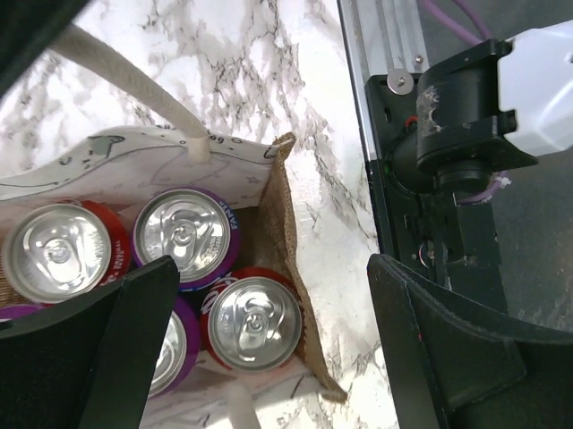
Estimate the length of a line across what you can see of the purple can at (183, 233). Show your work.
True size ≈ 6.0 cm
Opposite edges: (142, 209), (232, 262)
Size in pixels = √((232 - 142)² + (262 - 209)²) = 104 px
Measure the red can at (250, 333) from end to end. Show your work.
True size ≈ 5.8 cm
Opposite edges: (250, 267), (250, 371)
Size in pixels = 371 - 267 = 104 px
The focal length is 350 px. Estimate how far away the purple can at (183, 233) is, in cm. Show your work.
Depth = focal length × true size / size in pixels = 350 × 6.0 / 104 = 20.2 cm
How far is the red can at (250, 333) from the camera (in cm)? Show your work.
Depth = focal length × true size / size in pixels = 350 × 5.8 / 104 = 19.5 cm
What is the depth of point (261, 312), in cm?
20.0
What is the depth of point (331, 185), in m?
0.344
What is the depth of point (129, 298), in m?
0.104
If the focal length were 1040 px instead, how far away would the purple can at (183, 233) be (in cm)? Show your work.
Depth = focal length × true size / size in pixels = 1040 × 6.0 / 104 = 60.0 cm
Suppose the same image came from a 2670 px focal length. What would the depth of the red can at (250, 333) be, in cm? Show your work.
Depth = focal length × true size / size in pixels = 2670 × 5.8 / 104 = 148.9 cm
